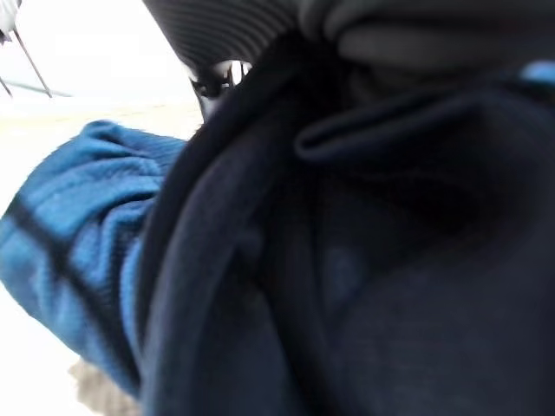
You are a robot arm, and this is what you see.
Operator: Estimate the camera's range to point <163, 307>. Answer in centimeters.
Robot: Approx. 5.0 cm
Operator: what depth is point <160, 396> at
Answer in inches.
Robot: Approx. 1.9 in
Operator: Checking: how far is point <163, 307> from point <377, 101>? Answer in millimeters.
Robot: Approx. 58 mm
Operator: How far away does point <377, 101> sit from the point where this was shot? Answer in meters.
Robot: Approx. 0.056 m
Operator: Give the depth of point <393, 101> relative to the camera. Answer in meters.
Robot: Approx. 0.056 m
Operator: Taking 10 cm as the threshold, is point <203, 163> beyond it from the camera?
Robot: No
